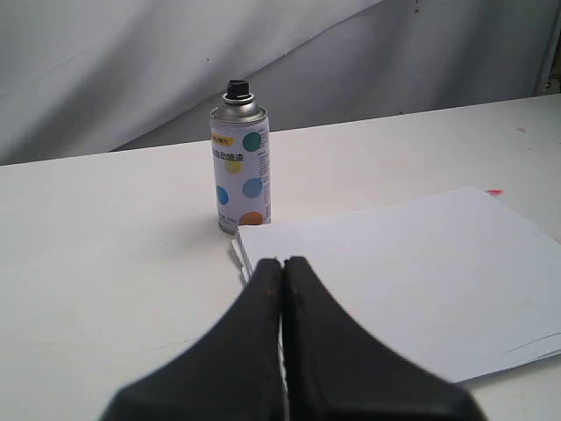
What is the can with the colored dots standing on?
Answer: The white table
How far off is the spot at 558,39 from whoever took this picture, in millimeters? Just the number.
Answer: 1166
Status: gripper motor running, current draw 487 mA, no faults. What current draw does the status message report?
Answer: 487 mA
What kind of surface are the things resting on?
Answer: They are on a plain white tabletop.
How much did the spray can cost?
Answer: I can't tell the can's price from the photo.
